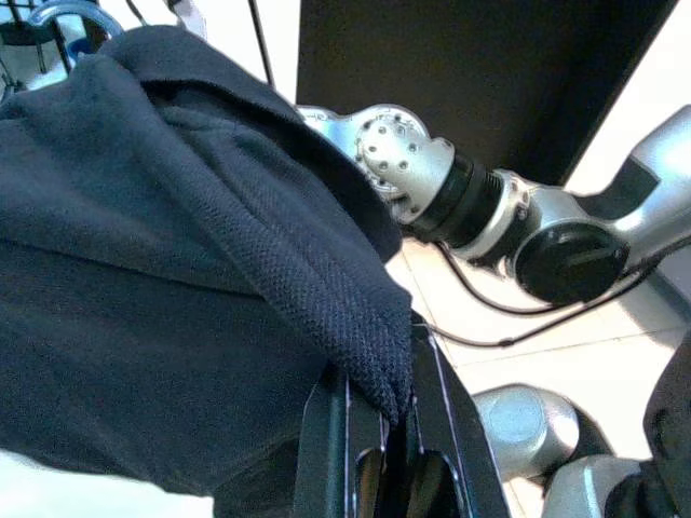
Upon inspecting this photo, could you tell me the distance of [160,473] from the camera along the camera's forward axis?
0.118 meters

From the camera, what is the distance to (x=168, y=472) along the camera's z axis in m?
0.118

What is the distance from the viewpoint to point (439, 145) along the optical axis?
0.273m

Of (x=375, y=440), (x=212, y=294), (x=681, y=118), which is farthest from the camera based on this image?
(x=681, y=118)

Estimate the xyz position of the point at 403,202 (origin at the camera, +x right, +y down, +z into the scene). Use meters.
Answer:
(0.037, -0.033, 0.279)

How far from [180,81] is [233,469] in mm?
103

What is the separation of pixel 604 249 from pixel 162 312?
0.262 metres

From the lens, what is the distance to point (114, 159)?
0.352 feet

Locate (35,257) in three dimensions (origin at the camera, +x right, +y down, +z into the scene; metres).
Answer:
(-0.079, 0.001, 0.109)

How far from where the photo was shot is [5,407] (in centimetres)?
11.5

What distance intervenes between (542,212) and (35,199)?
0.879 feet

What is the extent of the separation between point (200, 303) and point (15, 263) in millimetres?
49

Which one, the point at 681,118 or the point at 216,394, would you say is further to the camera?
the point at 681,118

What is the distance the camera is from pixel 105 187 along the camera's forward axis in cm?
10.7

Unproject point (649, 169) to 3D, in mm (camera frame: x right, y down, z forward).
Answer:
(185, -51, 259)

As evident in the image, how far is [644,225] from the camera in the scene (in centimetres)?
26.1

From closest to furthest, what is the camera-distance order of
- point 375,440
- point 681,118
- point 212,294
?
1. point 375,440
2. point 212,294
3. point 681,118

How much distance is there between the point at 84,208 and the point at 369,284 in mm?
73

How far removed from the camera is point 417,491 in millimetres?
66

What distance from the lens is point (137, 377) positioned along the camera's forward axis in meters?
0.112

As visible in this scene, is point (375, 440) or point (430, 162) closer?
point (375, 440)

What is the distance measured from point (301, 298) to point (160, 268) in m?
0.047

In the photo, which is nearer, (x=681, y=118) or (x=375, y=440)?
(x=375, y=440)
